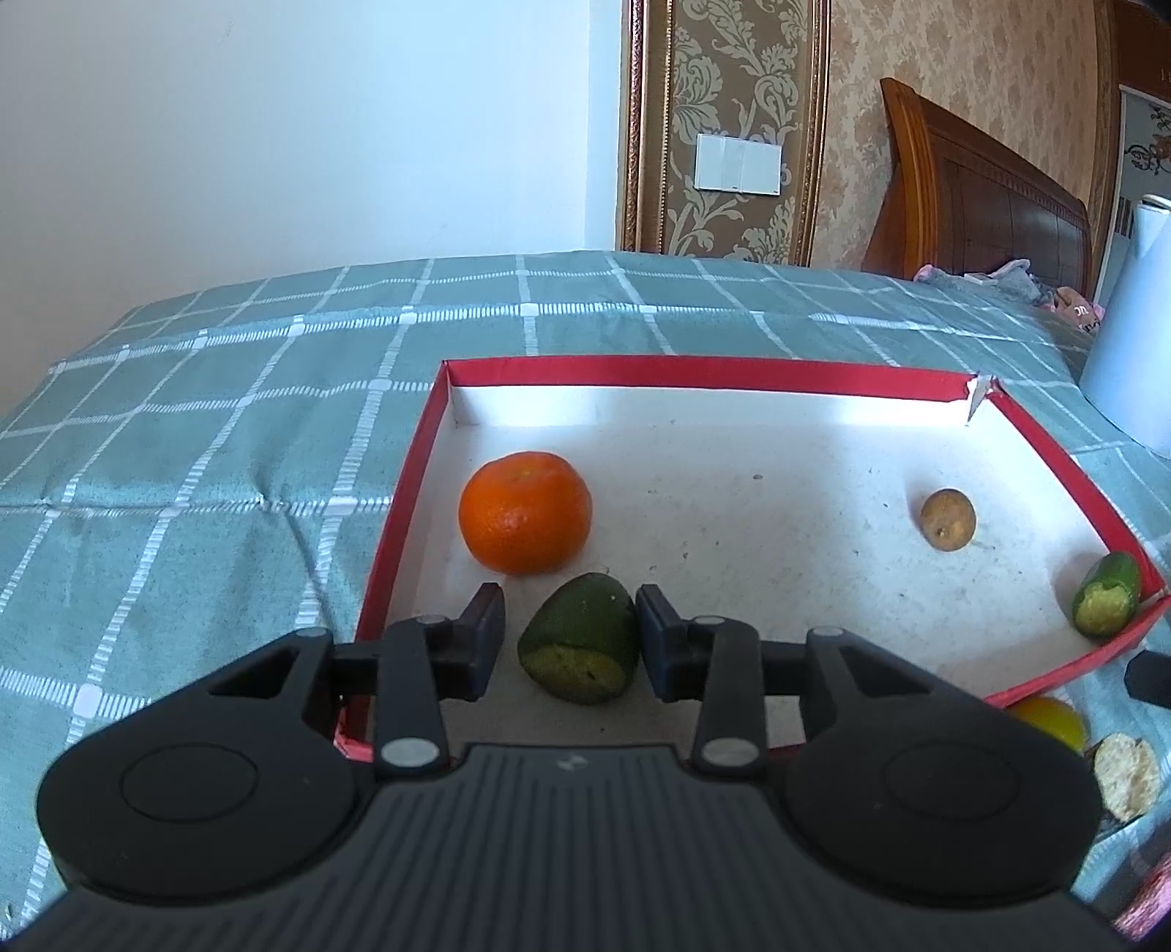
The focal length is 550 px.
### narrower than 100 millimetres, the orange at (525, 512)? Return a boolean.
true

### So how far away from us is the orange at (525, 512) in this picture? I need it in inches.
6.6 inches

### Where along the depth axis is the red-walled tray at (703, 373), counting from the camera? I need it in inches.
10.1 inches

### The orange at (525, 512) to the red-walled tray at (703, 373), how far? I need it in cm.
13.3 centimetres

